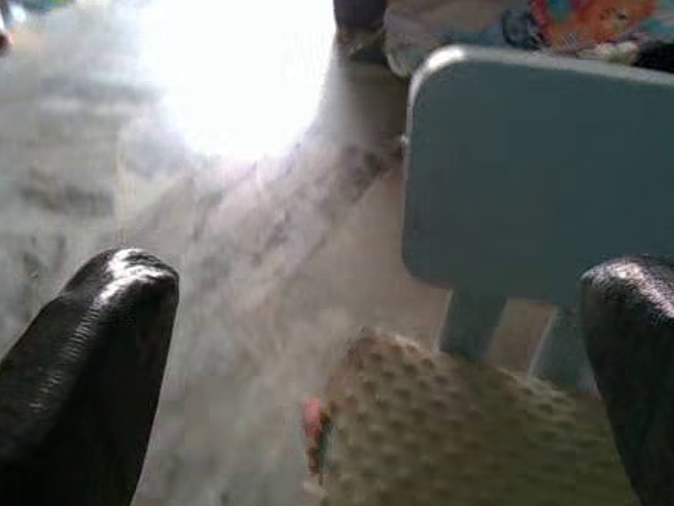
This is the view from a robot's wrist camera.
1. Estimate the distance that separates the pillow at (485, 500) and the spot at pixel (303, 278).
The distance is about 28.0 in.
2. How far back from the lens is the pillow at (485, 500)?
The camera is 17.2 in from the pillow at (485, 500).
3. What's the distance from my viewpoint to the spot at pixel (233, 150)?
52.6 in from the camera.
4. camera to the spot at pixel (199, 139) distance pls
It's roughly 53.0 in from the lens.
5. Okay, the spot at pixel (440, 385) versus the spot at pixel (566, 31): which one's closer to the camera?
The spot at pixel (440, 385) is the nearer one.
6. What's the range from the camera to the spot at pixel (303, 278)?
Estimated at 44.0 in.
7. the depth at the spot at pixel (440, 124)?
Its depth is about 17.0 in.
